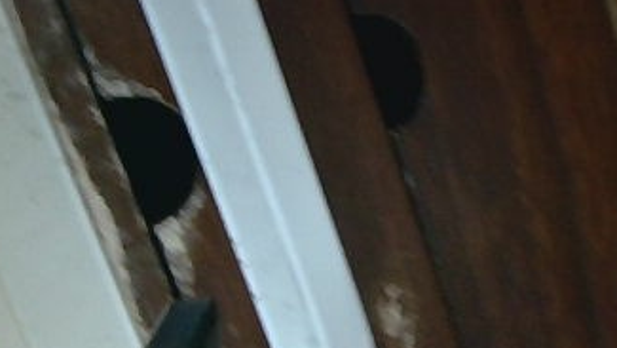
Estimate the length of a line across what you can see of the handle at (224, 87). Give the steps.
Real size ~ 2.8 cm
Endpoints: (180, 104), (278, 67)
Size in pixels = sqrt((278 - 180)**2 + (104 - 67)**2) = 105 px
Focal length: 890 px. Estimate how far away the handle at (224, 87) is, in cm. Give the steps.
Depth = focal length * real size / size in pixels = 890 * 2.8 / 105 = 23.7 cm
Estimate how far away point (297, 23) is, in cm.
26.6
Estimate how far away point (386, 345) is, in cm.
28.6
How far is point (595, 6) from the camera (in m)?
0.320
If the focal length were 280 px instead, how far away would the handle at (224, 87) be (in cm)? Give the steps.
Depth = focal length * real size / size in pixels = 280 * 2.8 / 105 = 7.5 cm
